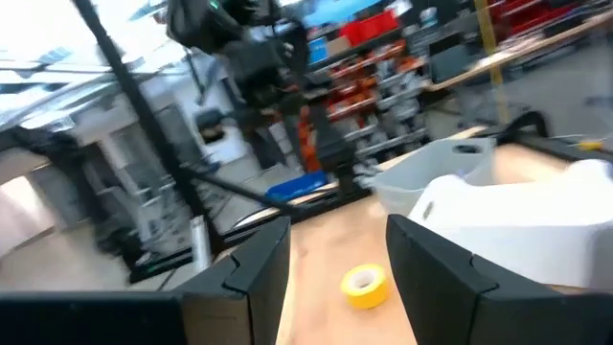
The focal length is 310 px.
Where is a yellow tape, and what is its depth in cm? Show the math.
Position in the image: (365, 287)
Edges: (358, 266), (372, 307)
Span in pixels = √((372 - 358)² + (307 - 266)²) = 43 px
Physical span ≈ 6.1 cm
Distance = focal length · physical span / span in pixels = 310 · 6.1 / 43 = 44.0 cm
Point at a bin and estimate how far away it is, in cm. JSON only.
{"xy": [450, 156], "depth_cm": 61.7}
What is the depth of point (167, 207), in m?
3.792
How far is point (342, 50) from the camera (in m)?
2.141
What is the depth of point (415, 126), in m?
2.247
